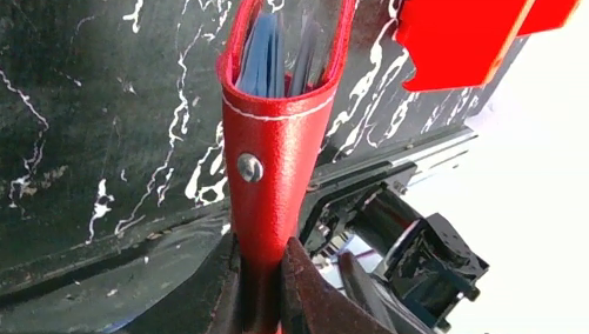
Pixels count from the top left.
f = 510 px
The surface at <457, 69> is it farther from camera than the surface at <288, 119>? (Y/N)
Y
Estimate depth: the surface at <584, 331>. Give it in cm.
72.1 cm
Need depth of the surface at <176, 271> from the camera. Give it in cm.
37.0 cm
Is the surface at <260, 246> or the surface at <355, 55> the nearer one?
the surface at <260, 246>
